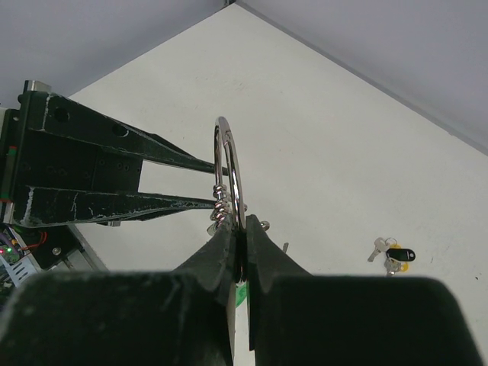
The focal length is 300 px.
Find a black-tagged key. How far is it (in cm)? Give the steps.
Pixel: (399, 255)
Opposite edges: (386, 255), (415, 255)
Size in the image = 415 - 386 = 29 px
Physical size ≈ 4.8 cm
Distance from the camera = focal length * physical size / size in the image = 300 * 4.8 / 29 = 49.7 cm
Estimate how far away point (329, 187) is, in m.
0.586
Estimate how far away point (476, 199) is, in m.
0.574
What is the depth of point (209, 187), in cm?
58.8
